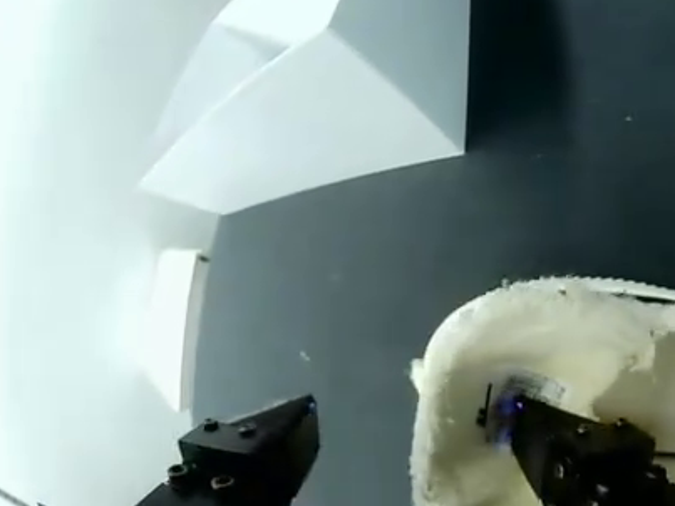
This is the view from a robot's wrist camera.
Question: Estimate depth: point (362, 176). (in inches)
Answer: 12.1 inches

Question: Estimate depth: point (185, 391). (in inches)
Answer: 35.0 inches

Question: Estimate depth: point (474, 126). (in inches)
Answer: 9.3 inches

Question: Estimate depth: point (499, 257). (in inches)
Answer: 7.9 inches

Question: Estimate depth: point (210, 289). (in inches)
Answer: 19.2 inches

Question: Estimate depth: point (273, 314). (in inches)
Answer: 14.0 inches

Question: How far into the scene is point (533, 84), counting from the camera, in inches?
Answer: 8.2 inches

